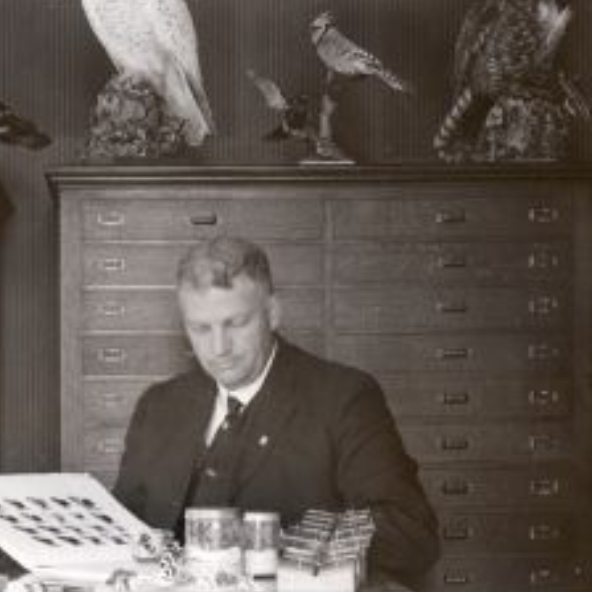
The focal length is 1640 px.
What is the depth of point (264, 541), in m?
3.139
